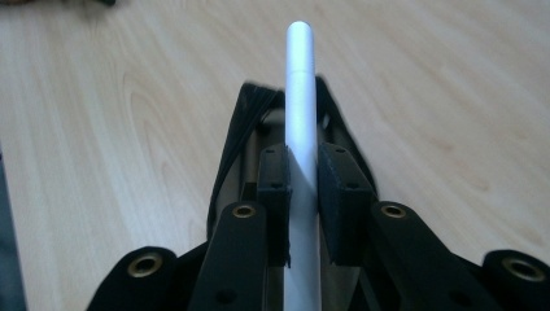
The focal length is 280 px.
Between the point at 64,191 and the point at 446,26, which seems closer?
the point at 64,191

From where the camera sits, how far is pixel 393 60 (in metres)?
0.289

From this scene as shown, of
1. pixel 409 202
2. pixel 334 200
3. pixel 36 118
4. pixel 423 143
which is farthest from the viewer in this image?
pixel 36 118

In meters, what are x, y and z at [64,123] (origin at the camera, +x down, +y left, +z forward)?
(-0.030, 0.201, 0.267)

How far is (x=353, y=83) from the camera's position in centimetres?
27.8

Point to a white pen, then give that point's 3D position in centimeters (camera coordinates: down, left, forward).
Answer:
[300, 78], at (-3.2, -1.1, 11.9)

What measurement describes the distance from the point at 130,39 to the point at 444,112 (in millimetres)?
335

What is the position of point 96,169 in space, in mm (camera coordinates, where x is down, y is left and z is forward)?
(12, 156, 246)

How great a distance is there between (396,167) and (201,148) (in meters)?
0.170

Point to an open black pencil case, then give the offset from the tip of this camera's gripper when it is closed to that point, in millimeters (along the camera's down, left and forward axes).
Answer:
(243, 122), offset (-27, 29, 67)

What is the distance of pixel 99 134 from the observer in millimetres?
261

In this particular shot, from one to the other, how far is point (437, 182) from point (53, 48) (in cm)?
41.1

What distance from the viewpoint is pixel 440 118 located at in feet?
0.850

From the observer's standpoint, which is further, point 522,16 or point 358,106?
point 522,16

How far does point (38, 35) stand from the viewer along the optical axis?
31.9cm

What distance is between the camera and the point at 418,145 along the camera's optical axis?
0.248 m

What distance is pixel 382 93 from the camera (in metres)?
0.272

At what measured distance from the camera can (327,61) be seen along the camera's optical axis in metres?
0.291

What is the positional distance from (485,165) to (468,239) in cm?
6.9
